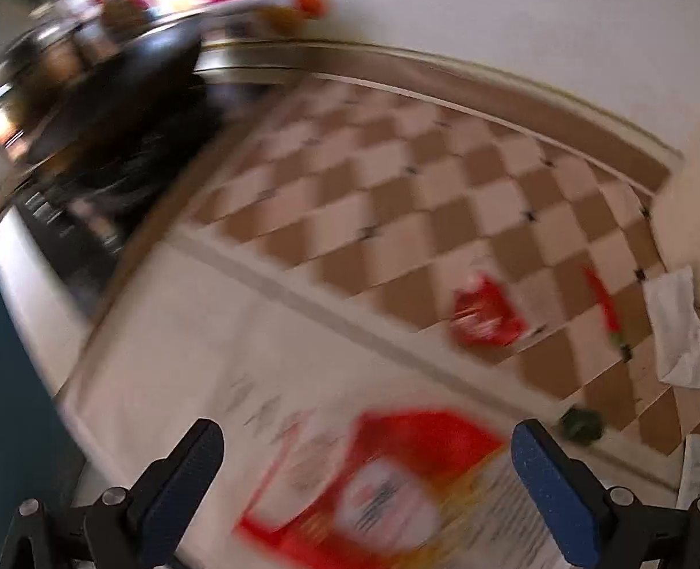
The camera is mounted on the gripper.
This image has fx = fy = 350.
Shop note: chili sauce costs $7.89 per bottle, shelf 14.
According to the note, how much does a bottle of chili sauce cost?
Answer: $7.89 per bottle
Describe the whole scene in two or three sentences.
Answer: The camera looks down at a kitchen counter, part plain and part patterned in brown and pale pink, with the gripper's two jaws at the bottom. A large red and white bag lies near the jaws, with a small red packet, a red chili pepper and a dark green scrap further over. A dark pan sits on a black hob at the upper left, and the image is somewhat blurred.
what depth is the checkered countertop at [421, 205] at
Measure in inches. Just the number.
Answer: 13
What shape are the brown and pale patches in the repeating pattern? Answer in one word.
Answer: Diamond
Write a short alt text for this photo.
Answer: A robot gripper reaches over a kitchen counter scattered with a few small items and packaging.
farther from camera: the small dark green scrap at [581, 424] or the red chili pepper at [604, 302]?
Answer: red chili pepper
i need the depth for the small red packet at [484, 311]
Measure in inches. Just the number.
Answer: 10
